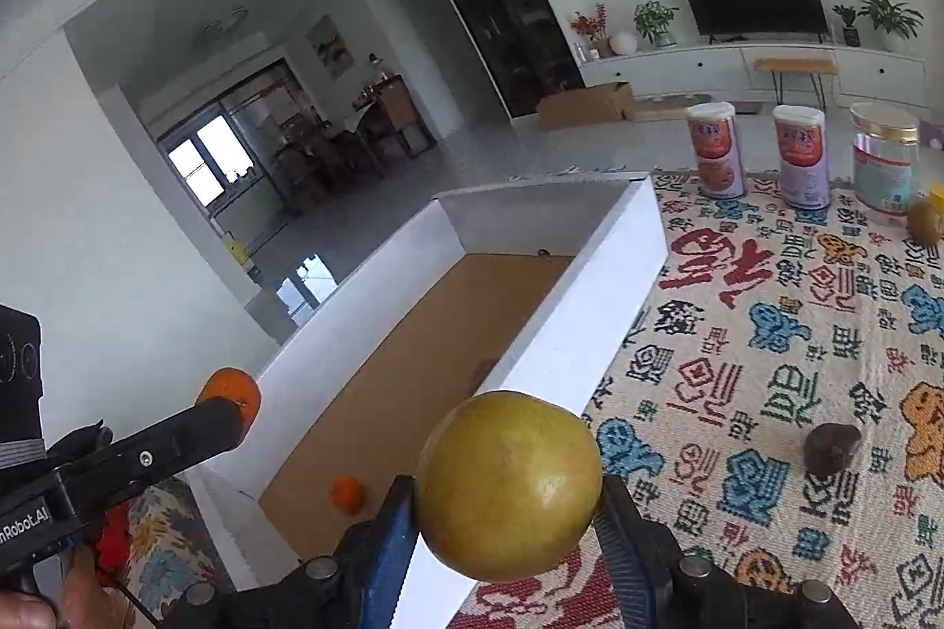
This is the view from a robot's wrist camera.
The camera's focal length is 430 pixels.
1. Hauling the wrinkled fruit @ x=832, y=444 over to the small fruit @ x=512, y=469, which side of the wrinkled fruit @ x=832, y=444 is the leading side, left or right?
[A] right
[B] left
B
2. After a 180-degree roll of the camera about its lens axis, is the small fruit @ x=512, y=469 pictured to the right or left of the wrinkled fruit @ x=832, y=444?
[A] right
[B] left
A
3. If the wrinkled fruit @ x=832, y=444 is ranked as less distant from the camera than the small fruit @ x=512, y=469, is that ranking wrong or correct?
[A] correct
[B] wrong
B
